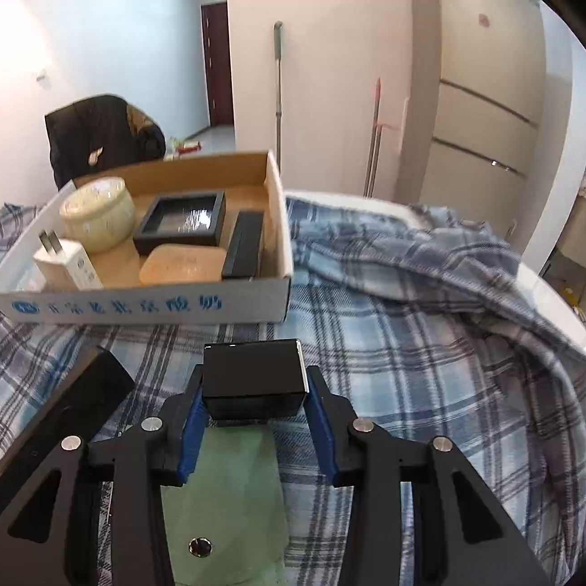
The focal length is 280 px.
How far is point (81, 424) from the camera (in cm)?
10.9
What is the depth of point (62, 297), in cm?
14.6
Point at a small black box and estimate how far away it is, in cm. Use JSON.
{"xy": [250, 379], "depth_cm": 10.4}
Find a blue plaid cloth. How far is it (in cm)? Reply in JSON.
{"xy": [416, 324], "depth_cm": 16.4}
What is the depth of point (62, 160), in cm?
103.2
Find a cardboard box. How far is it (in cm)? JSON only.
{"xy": [248, 177], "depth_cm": 27.4}
